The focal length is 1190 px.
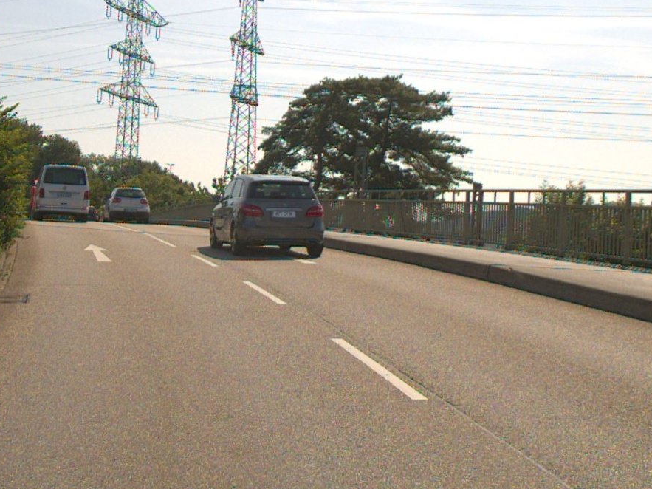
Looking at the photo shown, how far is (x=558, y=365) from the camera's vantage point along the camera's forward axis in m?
9.94

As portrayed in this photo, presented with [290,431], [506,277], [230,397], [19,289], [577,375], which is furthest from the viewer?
[506,277]

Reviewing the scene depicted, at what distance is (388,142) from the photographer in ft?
215

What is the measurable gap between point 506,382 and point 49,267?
1138 centimetres

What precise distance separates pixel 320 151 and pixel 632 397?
52.9m

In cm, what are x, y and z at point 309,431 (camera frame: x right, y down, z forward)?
(-11, 109, 743)

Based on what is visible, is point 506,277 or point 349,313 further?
point 506,277

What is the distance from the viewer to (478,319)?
13.1m

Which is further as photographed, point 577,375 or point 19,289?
point 19,289

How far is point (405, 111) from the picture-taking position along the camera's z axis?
65.7 metres

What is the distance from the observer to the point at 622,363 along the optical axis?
10156 millimetres

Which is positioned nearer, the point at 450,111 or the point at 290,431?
the point at 290,431

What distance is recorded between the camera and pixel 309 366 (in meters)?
9.68

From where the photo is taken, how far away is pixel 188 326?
12.1 m

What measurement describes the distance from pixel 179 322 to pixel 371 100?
5463cm

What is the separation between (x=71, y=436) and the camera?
7079 millimetres

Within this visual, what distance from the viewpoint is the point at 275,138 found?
215 feet

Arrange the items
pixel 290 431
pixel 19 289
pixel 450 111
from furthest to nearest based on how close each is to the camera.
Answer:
pixel 450 111 → pixel 19 289 → pixel 290 431

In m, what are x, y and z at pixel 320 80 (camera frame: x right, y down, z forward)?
(-0.33, -8.53, 64.94)

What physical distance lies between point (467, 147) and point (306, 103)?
913 centimetres

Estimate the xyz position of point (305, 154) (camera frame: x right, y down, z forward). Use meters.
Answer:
(-1.15, -4.76, 66.03)

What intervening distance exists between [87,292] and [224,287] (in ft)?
6.53

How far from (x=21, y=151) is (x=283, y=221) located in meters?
5.03
